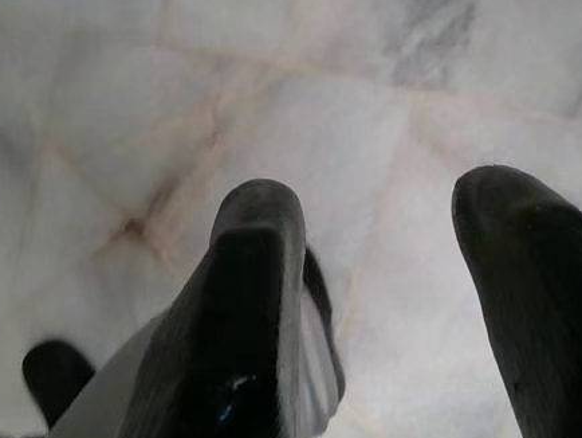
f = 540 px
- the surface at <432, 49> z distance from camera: 63.5 cm
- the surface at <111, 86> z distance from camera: 65.2 cm
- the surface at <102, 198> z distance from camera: 65.3 cm
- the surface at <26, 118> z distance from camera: 65.4 cm
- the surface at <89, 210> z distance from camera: 65.4 cm
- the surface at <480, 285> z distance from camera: 9.0 cm
